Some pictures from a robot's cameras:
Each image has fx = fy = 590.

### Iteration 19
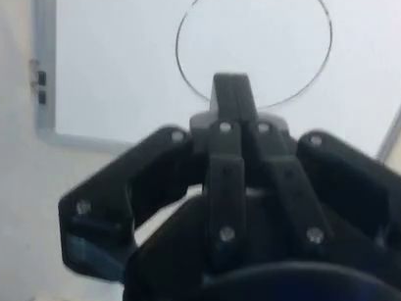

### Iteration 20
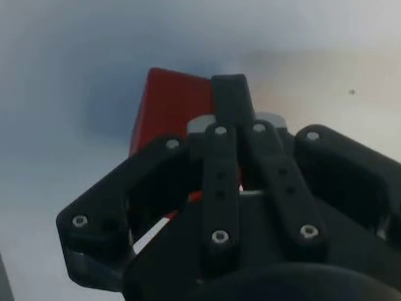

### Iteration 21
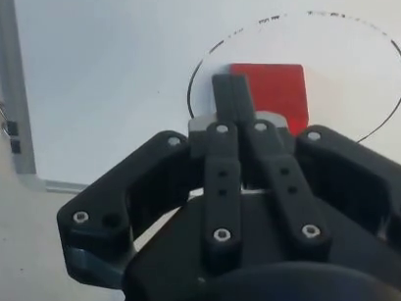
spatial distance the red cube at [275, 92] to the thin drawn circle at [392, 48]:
8.1 cm
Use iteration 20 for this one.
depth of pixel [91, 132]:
32.5 cm
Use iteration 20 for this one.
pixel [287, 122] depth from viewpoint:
31.4 cm
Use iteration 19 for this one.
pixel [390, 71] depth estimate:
62.8 cm
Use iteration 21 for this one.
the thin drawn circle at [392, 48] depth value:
40.4 cm
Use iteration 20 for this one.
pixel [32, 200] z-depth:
37.2 cm
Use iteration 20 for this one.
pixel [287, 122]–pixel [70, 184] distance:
13.6 cm
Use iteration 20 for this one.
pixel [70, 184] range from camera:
35.9 cm
